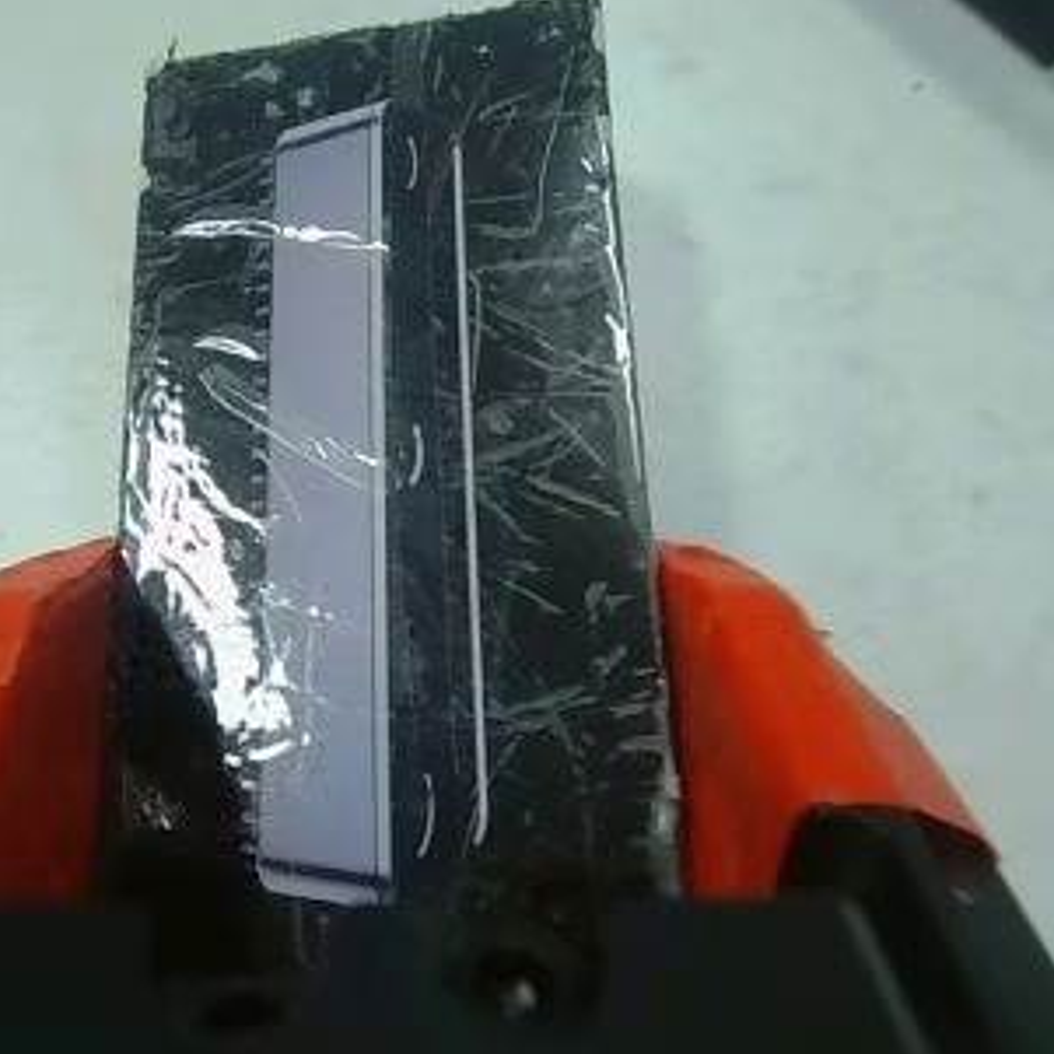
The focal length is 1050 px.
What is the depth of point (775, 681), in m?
0.091
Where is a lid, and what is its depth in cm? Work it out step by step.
Location: (379, 460)
Edge pixels: (128, 469), (635, 442)
Size in pixels = √((635 − 128)² + (469 − 442)²) = 508 px
Actual size ≈ 5.6 cm
Distance from the camera = focal length × actual size ÷ size in pixels = 1050 × 5.6 ÷ 508 = 11.6 cm
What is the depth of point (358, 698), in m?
0.106
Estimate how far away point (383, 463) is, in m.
0.114
